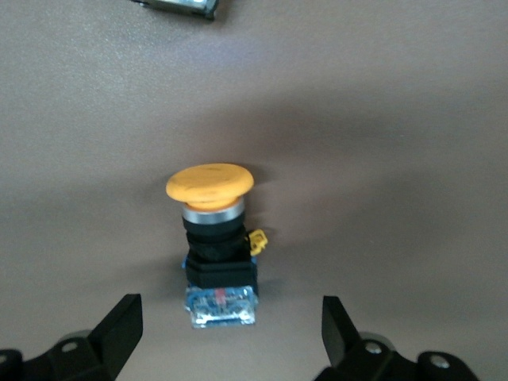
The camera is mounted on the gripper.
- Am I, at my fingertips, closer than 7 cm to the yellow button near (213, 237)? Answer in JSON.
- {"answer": true}
